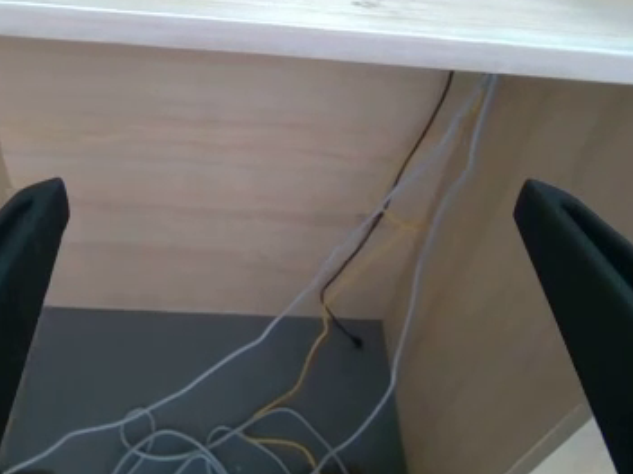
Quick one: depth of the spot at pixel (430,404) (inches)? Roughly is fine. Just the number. 40
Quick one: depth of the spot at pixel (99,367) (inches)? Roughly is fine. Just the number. 44
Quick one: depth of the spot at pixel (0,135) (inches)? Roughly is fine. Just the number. 33
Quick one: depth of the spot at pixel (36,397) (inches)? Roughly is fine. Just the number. 42
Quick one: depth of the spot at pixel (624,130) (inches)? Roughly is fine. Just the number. 24
